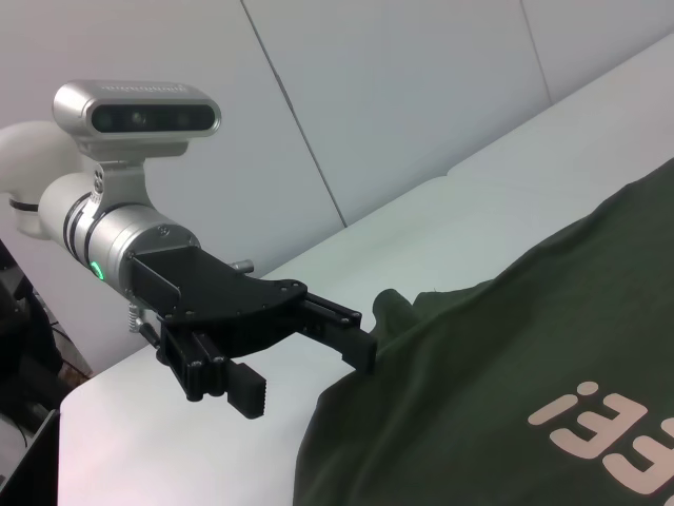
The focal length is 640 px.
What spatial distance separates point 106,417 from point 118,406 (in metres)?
0.018

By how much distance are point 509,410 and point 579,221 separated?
246 millimetres

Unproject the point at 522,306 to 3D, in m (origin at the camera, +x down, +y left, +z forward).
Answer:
(0.043, -0.151, 0.537)

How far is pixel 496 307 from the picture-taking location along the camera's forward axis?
544mm

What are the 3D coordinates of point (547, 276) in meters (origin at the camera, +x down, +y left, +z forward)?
(0.019, -0.180, 0.564)

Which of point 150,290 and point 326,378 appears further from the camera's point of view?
point 326,378

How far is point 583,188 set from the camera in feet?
2.302

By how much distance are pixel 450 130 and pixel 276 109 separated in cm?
27.2

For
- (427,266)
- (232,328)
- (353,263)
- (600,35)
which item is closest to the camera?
(232,328)

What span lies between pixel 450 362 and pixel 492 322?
0.052m

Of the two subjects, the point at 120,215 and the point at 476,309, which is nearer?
the point at 120,215

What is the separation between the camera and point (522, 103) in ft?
3.277

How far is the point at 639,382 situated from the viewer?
0.414 metres

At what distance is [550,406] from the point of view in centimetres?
43.0

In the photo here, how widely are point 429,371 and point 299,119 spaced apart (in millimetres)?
487

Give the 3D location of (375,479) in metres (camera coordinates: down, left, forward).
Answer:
(0.153, -0.022, 0.439)

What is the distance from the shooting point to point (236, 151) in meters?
0.862

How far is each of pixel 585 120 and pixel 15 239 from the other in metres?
0.754

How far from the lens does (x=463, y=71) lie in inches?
37.44

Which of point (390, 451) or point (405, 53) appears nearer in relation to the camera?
point (390, 451)

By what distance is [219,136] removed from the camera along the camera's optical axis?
847 millimetres

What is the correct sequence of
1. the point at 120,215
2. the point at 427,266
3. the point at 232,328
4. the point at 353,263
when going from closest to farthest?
the point at 232,328, the point at 120,215, the point at 427,266, the point at 353,263

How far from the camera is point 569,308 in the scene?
512 mm
